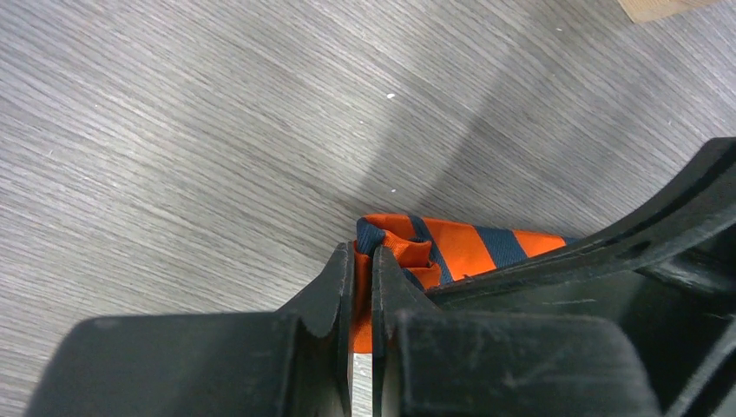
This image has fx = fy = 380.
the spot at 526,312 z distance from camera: 0.125 m
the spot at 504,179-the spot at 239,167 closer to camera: the spot at 239,167
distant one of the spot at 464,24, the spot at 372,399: the spot at 464,24
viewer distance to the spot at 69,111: 0.150 m
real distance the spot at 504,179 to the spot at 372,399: 0.163 m
